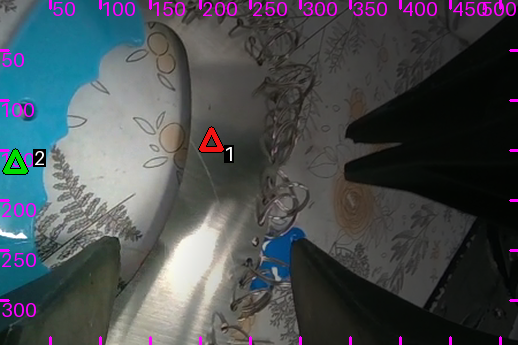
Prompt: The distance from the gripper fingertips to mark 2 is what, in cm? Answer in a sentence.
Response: The distance from the fingertips to mark 2 is 6.4 cm.

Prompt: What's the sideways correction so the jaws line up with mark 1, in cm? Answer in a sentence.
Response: To line the gripper up with mark 1, it needs to move 0.3 cm to the right.

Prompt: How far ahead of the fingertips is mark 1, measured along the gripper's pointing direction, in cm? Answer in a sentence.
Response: Looking down the gripper's axis, the fingertips are behind mark 1 by 5.5 cm.

